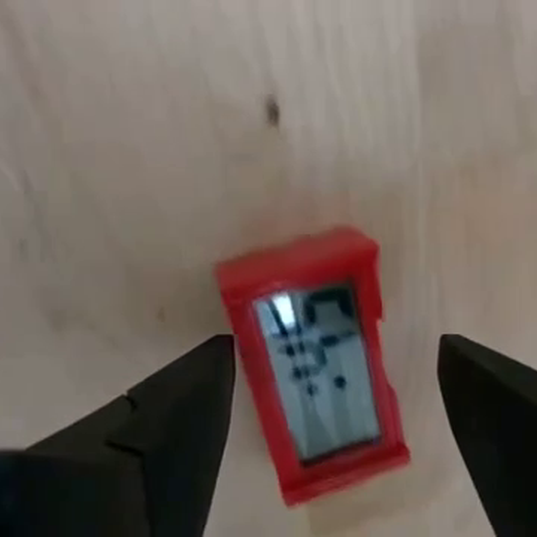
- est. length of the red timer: 6 centimeters
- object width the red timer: 3 centimeters
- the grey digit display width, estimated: 2 centimeters
